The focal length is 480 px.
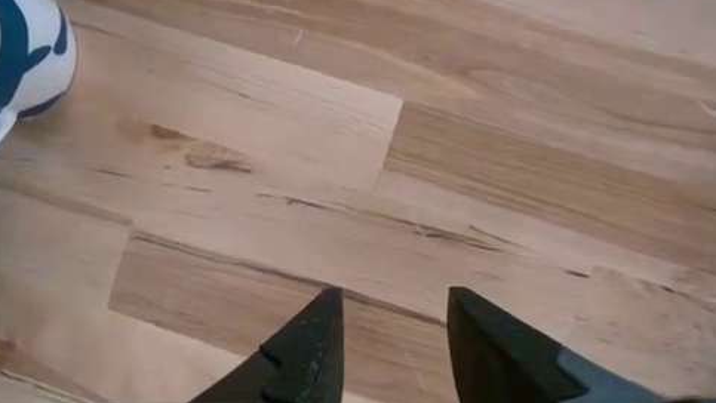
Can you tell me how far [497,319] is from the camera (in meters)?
0.09

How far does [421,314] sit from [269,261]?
0.07 metres

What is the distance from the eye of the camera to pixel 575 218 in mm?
211

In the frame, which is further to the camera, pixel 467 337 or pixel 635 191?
pixel 635 191

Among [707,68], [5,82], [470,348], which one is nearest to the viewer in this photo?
[470,348]

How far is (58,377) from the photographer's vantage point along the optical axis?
0.725ft

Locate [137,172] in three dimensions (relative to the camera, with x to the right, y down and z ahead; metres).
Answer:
(-0.102, -0.013, 0.221)

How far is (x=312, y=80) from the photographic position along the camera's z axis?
0.22 metres

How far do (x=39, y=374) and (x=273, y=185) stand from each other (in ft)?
0.47

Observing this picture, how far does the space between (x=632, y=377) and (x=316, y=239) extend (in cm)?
15.3

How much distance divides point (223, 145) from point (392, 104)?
0.257 ft

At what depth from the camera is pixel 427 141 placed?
215 millimetres

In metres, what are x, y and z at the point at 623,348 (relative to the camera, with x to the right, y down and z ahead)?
(0.117, 0.065, 0.208)

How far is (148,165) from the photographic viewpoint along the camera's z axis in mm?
221

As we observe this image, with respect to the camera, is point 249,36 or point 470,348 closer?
point 470,348

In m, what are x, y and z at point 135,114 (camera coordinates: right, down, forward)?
(-0.102, -0.040, 0.222)

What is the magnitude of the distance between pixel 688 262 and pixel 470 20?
5.61 inches

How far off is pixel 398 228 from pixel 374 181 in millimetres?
24

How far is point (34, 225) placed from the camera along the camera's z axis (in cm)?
22.3

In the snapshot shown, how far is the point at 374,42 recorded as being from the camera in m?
0.22

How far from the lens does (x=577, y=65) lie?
0.21 m

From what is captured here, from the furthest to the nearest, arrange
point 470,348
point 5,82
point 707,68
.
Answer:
point 707,68
point 5,82
point 470,348

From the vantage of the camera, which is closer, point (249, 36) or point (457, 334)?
point (457, 334)
